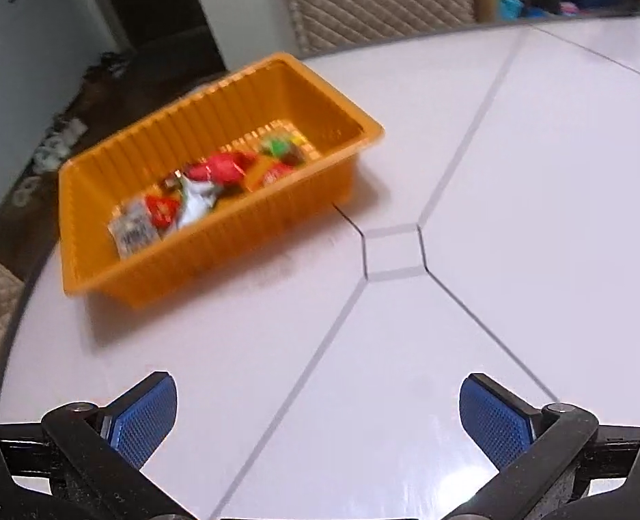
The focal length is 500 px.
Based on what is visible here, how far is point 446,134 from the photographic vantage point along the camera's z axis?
47.0 cm

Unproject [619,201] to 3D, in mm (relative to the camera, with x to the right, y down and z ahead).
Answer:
(244, -47, 363)

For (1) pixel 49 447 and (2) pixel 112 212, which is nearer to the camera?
(1) pixel 49 447

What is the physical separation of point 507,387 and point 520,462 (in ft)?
0.796

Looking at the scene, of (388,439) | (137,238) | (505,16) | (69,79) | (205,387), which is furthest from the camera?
(69,79)

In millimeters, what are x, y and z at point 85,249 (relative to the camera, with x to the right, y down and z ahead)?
(-201, -9, 406)

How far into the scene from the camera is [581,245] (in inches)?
13.66

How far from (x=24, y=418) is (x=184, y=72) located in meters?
2.544

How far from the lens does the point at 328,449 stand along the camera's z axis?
0.298 metres

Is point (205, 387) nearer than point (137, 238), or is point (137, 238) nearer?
point (205, 387)

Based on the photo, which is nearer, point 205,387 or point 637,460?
point 637,460

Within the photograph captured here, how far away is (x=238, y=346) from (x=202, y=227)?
0.296 feet

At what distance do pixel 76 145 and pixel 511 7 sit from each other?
2.181 metres

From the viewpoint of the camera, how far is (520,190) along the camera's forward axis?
1.304ft

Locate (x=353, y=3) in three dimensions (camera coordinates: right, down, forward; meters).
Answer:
(0.081, -0.615, 1.116)

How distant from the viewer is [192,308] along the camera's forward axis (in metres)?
0.403

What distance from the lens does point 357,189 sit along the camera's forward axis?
17.59 inches

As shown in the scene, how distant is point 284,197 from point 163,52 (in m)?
2.930

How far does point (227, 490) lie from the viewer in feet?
0.965

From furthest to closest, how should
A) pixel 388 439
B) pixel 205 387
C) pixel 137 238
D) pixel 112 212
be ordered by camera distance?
pixel 112 212
pixel 137 238
pixel 205 387
pixel 388 439

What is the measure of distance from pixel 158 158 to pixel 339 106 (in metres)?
0.213

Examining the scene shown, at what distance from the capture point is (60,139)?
226.1 cm

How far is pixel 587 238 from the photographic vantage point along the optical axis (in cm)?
35.0
